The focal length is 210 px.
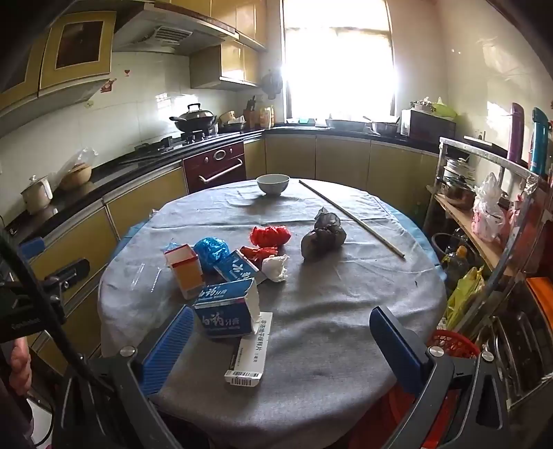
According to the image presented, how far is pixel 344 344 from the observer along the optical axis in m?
0.264

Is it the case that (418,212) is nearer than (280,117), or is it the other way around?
(418,212)

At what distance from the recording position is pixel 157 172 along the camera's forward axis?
0.723 m

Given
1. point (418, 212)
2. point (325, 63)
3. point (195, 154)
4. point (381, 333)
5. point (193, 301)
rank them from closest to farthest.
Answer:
point (381, 333), point (193, 301), point (195, 154), point (418, 212), point (325, 63)

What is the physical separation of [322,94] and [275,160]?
97.4 cm

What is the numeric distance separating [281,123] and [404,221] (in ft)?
6.173

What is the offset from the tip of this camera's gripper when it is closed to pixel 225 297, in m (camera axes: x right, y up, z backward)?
(-0.071, -0.034, -0.133)

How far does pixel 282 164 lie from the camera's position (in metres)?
1.669

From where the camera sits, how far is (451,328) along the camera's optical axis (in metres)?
0.580

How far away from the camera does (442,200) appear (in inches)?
30.65

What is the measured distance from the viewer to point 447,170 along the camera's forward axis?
0.989m

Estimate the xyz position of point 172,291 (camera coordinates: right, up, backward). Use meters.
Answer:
(-0.202, -0.091, -0.357)

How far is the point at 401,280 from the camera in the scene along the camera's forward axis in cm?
35.9

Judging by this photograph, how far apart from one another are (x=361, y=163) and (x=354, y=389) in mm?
1569

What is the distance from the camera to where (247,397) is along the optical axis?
206mm

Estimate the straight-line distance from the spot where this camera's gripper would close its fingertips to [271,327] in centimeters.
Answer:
18.8

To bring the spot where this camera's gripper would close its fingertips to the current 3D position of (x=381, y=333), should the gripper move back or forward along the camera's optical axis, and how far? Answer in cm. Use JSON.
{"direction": "back", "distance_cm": 3.9}

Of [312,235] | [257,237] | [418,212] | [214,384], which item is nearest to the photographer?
[214,384]

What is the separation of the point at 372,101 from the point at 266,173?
134.2cm

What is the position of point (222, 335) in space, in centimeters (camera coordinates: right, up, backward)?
(-7.9, -12.7, -26.8)

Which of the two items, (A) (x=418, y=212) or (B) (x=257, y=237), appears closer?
(B) (x=257, y=237)

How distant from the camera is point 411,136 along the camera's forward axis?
1.313m

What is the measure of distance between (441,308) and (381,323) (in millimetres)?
309

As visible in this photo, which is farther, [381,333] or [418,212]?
[418,212]

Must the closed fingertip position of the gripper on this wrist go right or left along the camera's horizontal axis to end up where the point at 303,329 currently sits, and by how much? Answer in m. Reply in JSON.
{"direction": "right", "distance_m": 0.034}

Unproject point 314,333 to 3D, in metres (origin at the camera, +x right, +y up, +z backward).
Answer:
(0.050, -0.129, -0.284)

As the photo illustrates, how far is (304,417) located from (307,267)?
0.893ft
